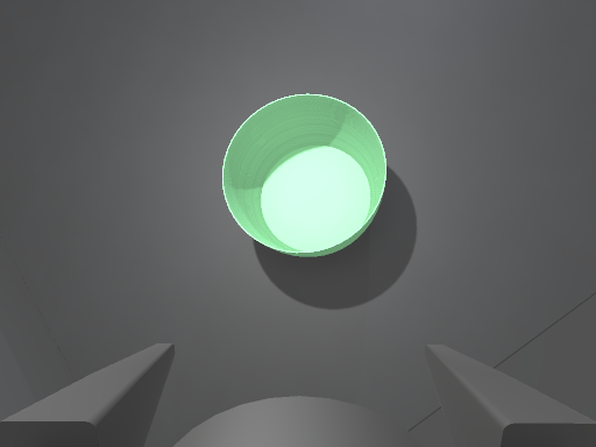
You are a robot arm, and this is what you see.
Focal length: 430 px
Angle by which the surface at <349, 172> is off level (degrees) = 0
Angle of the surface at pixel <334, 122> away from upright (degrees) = 7
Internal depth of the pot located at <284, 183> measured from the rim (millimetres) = 115
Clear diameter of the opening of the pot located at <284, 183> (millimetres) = 178
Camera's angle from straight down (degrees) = 15
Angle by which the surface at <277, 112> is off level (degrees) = 88
